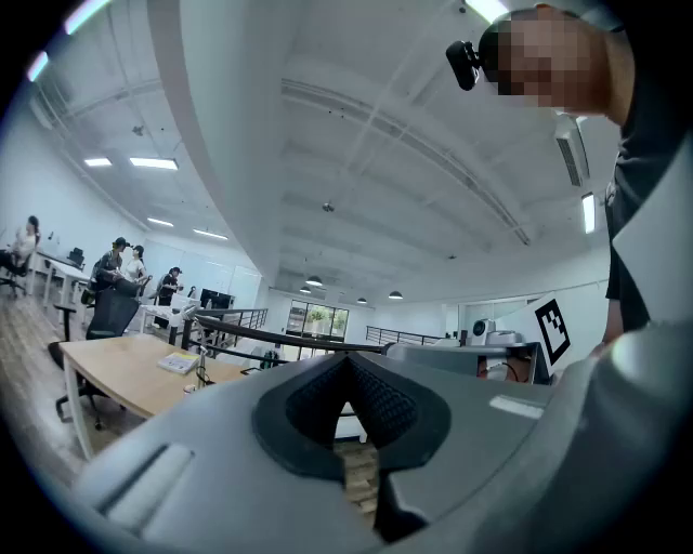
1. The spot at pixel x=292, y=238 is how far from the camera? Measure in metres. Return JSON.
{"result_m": 5.317}
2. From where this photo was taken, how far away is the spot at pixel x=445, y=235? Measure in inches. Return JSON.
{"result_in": 156.0}
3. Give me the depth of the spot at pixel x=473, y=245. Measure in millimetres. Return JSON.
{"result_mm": 4028}
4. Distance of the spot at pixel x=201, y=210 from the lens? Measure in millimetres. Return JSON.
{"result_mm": 4146}
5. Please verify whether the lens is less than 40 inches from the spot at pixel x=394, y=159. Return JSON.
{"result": false}
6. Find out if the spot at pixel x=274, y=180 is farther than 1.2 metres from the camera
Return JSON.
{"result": true}
